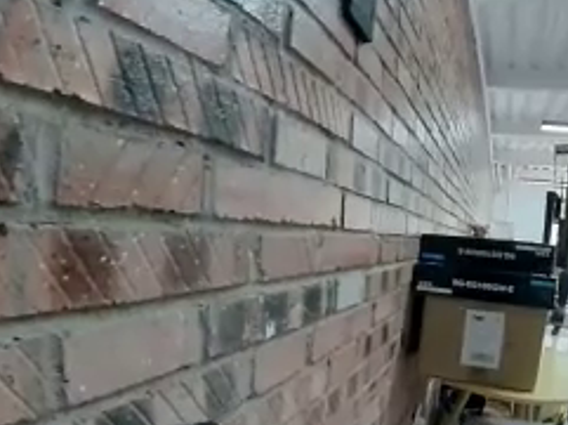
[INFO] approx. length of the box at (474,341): 32 cm
